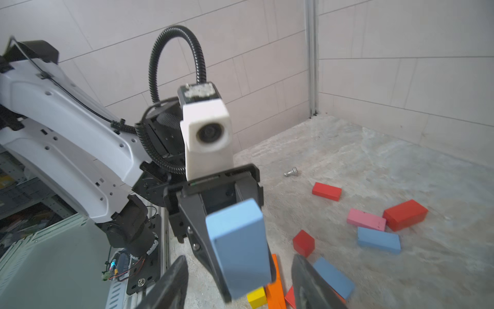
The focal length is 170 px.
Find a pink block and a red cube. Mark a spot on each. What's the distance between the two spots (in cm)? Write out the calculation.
Pink block: pixel (362, 219), depth ≈ 34.9 cm
Red cube: pixel (304, 242), depth ≈ 33.2 cm
Difference across the image ≈ 13.0 cm
Depth difference = 34.9 - 33.2 = 1.7 cm
Straight-line distance = sqrt(difference across the image^2 + depth difference^2) = sqrt(13.0^2 + 1.7^2) = 13.1 cm
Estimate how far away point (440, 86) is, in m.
0.400
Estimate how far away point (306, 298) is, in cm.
7.4
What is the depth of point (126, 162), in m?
0.248
